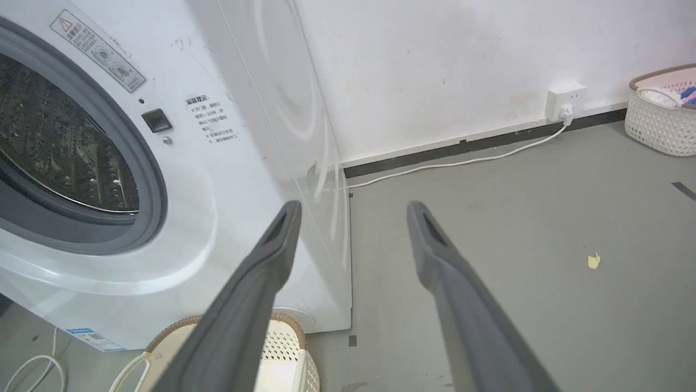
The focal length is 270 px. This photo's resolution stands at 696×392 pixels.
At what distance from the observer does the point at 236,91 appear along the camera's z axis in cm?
24.7

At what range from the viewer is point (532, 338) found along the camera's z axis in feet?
1.461

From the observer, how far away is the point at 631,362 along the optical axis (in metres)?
0.380

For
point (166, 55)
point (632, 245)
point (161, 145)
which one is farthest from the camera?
point (632, 245)

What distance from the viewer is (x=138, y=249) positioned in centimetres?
39.7

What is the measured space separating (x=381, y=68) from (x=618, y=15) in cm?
62.7

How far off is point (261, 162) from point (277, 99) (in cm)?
11.4

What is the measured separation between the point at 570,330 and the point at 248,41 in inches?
25.72

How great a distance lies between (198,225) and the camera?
361 millimetres

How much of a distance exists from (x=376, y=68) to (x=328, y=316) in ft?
2.010

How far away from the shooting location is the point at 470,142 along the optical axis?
83.2 centimetres

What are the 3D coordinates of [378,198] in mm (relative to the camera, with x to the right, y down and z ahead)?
(102, 21, 818)

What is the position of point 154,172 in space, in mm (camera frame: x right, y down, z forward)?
(-225, -23, 312)

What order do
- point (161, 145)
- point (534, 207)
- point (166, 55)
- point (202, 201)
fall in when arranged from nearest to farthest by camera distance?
1. point (166, 55)
2. point (161, 145)
3. point (202, 201)
4. point (534, 207)

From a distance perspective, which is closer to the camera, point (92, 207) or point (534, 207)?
point (92, 207)

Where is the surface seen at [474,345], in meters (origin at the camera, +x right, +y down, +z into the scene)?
(0.030, 0.035, 0.060)

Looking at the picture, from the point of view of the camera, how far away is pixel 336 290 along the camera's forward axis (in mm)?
448

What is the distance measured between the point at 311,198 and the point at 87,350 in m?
0.767

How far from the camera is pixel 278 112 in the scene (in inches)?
13.70

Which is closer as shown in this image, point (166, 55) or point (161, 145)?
point (166, 55)

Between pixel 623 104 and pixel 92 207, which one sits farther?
pixel 623 104

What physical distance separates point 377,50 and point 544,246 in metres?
0.609

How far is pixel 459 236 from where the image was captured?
641 millimetres
